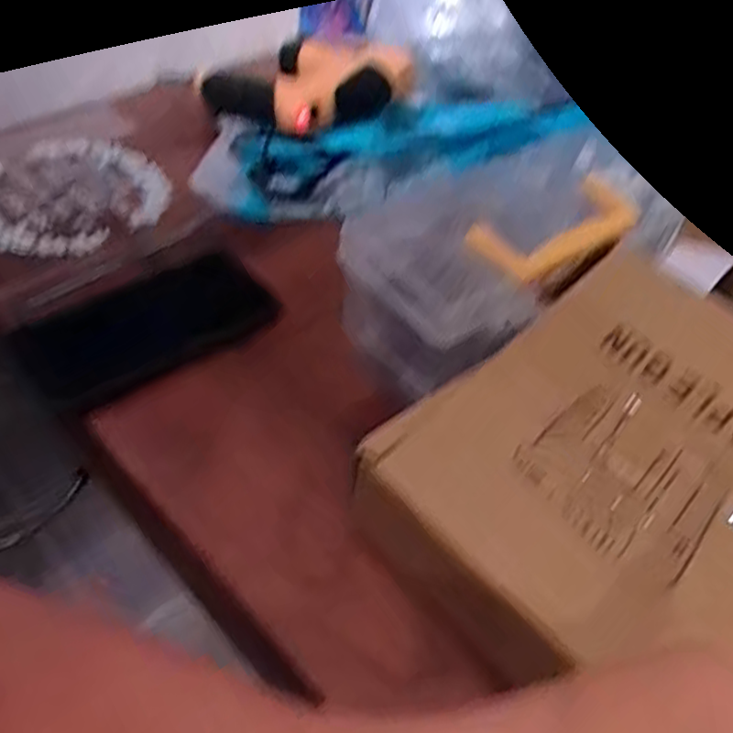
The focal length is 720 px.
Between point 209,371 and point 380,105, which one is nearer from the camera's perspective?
point 209,371

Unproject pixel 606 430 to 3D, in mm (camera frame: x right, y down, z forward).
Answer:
(110, 29, 331)

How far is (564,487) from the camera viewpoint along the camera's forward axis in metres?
0.318

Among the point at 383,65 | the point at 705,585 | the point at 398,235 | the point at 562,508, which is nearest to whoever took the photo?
the point at 705,585

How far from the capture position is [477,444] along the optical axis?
32.9 cm

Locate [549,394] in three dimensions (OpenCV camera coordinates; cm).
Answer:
(8.6, 1.3, 34.1)

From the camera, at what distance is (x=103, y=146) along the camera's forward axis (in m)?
0.655

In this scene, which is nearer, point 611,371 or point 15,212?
point 611,371

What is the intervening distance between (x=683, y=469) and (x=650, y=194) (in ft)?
0.832

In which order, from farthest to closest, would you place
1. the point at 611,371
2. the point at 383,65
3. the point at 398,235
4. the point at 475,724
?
the point at 383,65 → the point at 398,235 → the point at 611,371 → the point at 475,724

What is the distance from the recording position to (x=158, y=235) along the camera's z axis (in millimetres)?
554

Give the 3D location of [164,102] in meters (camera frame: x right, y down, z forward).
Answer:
(-0.195, -0.255, 0.696)

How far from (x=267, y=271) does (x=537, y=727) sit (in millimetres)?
425

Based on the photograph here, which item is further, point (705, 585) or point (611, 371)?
point (611, 371)

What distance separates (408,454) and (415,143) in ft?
1.162

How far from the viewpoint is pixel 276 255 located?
551 millimetres

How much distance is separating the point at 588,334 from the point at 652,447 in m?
0.064

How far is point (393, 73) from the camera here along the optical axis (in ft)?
2.138

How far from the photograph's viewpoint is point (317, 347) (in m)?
0.489

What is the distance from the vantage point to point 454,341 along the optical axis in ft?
1.259

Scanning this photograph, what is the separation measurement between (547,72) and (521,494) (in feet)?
1.633

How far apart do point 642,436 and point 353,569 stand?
5.97 inches

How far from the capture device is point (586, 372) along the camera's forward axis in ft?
1.134
